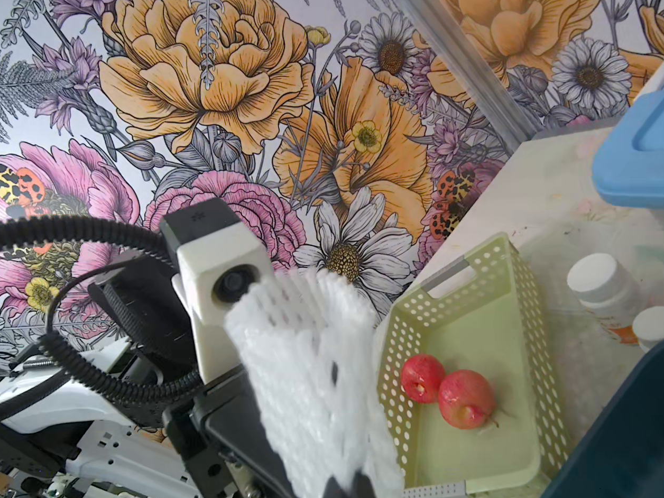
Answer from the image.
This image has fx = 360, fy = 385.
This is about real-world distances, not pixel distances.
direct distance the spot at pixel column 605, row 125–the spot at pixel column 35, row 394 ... 83.4 cm
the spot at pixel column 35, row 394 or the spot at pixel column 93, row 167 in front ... the spot at pixel column 35, row 394
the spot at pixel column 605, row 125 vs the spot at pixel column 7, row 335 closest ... the spot at pixel column 605, row 125
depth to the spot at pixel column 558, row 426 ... 28.8 cm
